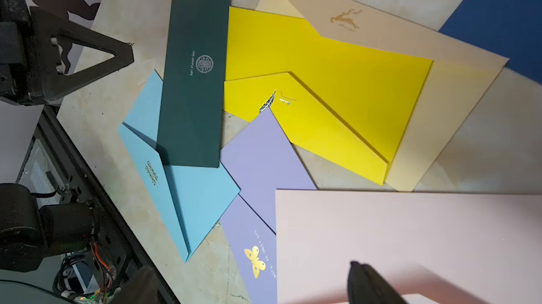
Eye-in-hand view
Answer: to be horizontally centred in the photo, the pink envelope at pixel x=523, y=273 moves left.
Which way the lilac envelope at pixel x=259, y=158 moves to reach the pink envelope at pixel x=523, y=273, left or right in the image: right.
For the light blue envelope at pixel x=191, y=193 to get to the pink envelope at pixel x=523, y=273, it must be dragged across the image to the right.
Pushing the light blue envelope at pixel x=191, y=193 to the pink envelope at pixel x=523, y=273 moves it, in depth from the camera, closer
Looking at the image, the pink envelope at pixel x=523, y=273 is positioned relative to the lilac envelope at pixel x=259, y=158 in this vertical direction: down.
